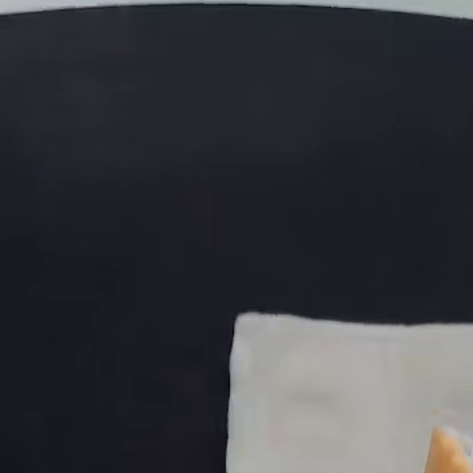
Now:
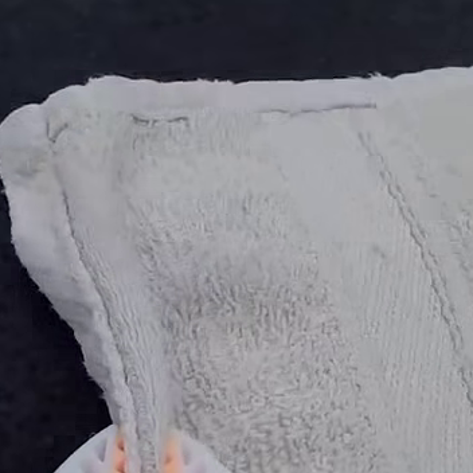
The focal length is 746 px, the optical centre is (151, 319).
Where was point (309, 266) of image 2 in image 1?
[348, 395]
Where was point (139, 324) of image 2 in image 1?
[283, 400]
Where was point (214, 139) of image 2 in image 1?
[327, 342]
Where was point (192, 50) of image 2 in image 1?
[329, 301]
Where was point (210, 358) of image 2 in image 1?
[305, 416]
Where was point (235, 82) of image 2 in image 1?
[343, 319]
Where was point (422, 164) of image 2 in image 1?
[408, 366]
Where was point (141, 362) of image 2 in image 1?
[281, 411]
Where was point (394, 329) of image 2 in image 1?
[373, 423]
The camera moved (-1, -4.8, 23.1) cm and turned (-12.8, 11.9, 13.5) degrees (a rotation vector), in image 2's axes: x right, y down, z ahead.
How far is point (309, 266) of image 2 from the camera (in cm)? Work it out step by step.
Match in image 1: (348, 395)
Lens distortion: too large to triangulate
Estimated depth ≈ 13.4 cm
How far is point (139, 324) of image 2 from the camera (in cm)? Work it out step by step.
Match in image 1: (283, 400)
Lens distortion: small
Without the rotation = (283, 400) rotated by (12.8, -11.9, -13.5) degrees = (123, 219)
Shift in y = 219 − 324 = -105 px
Pixels from centre = 219 − 319 = -100 px
Depth = (focal length × move down − pixels from centre × move ahead) / shift = (746 × (-4.8) − (-100) × 23.1) / (-105) = (-3580.8 − (-2310)) / (-105) = -1270.8 / (-105) = 12.1 cm
